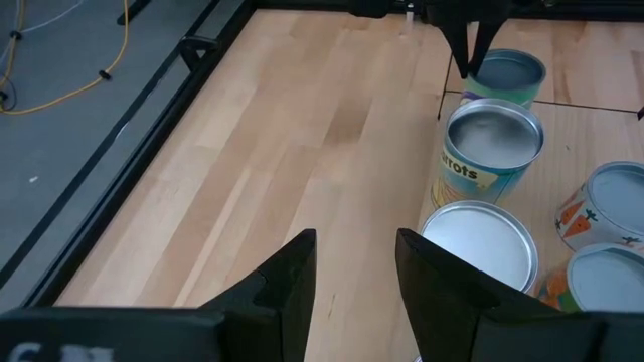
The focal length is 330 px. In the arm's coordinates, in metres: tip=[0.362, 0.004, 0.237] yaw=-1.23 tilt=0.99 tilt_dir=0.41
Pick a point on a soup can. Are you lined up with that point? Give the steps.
Soup can: pixel (493, 145)
Where the gripper would land if lowered vertically: (365, 359)
Gap right in the picture ≈ 0.106 m
Gap up in the picture ≈ 0.116 m
Picture right, in the arm's axes = (cos(yaw), sin(yaw)) = (cos(-1.23), sin(-1.23)) = (0.334, -0.942)
Picture up, in the arm's axes = (-sin(yaw), cos(yaw)) = (0.942, 0.334)
Move = gap right × picture right + gap up × picture up = 0.106 × (0.334, -0.942) + 0.116 × (0.942, 0.334) = (0.145, -0.061) m
Goal = tip + move = (0.362, 0.004) + (0.145, -0.061) = (0.507, -0.057) m
Length of the move = √(0.145² + (-0.061)²) = 0.157 m
Lined up (within 0.02 m)? 0.157 ≥ 0.02, so no
